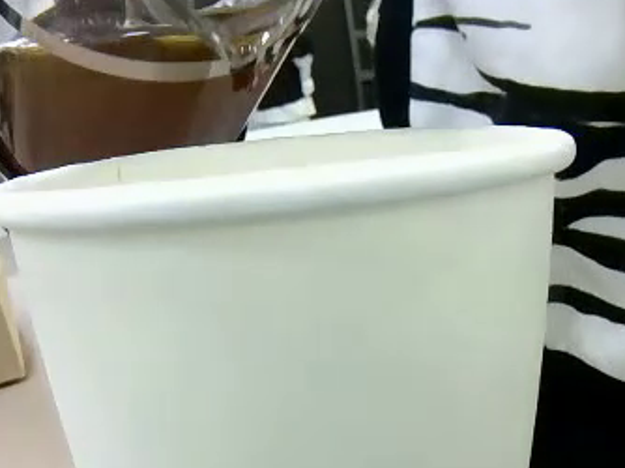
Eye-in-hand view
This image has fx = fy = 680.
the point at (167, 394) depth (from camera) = 0.067 m
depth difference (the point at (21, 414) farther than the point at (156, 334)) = 0.366 m
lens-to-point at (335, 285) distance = 0.063 m
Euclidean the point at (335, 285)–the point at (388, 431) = 0.018 m
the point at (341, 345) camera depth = 0.065 m
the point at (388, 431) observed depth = 0.069 m
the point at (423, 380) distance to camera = 0.069 m
